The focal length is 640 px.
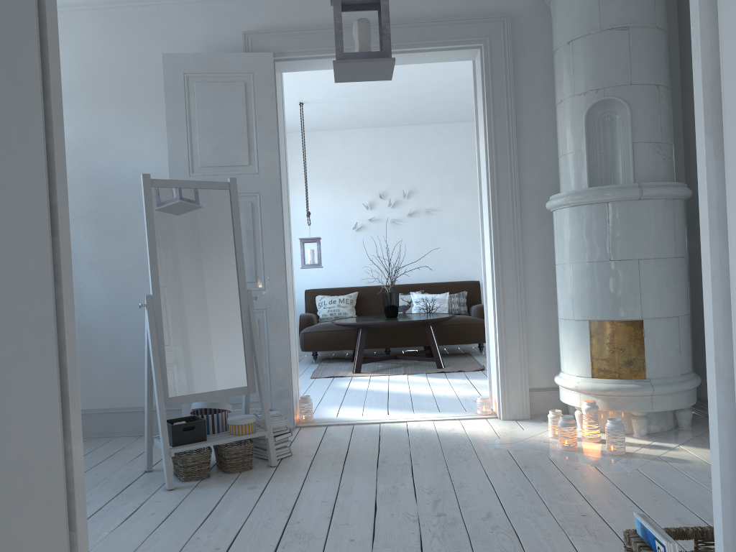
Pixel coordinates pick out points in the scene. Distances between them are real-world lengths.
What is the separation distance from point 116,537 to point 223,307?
123cm

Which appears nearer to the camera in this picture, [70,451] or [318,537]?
[70,451]

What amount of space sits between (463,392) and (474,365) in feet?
4.68

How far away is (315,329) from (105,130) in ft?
11.6

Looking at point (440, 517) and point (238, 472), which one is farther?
point (238, 472)

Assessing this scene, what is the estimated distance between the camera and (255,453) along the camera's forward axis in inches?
134

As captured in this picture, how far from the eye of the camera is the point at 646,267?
10.9 ft

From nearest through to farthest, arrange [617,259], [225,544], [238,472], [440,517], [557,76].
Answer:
1. [225,544]
2. [440,517]
3. [238,472]
4. [617,259]
5. [557,76]

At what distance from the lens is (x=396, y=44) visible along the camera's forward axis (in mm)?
3938

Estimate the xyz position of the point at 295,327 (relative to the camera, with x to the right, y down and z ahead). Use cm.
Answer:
(-49, 27, 430)

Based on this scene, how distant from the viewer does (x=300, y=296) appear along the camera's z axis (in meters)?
8.03

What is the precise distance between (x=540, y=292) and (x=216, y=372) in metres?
2.03

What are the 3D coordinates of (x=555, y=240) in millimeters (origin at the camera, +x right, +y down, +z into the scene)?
(1095, -277, 3729)

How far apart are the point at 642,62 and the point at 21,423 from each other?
3.39 m

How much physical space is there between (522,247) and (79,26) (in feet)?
10.3

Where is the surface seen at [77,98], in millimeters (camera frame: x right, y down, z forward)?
(-1856, -1210, 4069)

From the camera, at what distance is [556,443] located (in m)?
3.36

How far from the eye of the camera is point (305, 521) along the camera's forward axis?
246 cm

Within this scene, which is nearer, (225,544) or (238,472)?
(225,544)

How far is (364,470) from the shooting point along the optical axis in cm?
307

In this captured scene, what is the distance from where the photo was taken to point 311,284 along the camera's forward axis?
316 inches

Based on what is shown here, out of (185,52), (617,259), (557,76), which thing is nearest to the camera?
(617,259)

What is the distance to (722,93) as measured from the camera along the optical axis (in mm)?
1209
